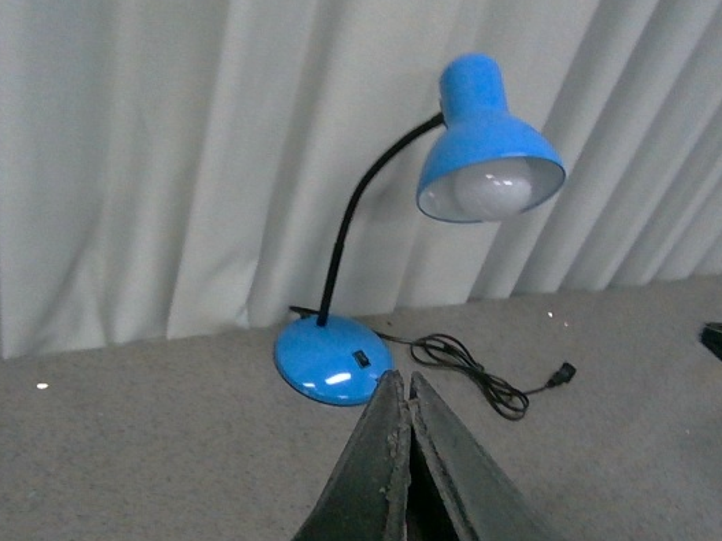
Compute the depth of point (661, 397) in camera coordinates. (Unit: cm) approx. 76.5 cm
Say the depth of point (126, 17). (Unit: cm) approx. 44.2 cm
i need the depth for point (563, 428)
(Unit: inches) approx. 25.9 in
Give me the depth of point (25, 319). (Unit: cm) approx. 51.9 cm
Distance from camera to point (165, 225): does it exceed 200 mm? yep
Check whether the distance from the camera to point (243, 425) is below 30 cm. nope
